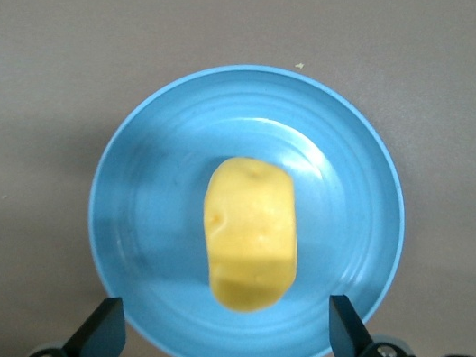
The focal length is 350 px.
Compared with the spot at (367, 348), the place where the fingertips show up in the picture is higher.
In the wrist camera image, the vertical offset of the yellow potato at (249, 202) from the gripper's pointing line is 4.2 centimeters up.
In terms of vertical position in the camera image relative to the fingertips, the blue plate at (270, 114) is further up.
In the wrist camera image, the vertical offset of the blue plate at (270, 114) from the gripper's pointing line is 9.2 centimeters up.
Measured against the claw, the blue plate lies right.
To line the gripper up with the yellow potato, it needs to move 1.1 centimeters right.
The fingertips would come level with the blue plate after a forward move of 7.3 centimeters.
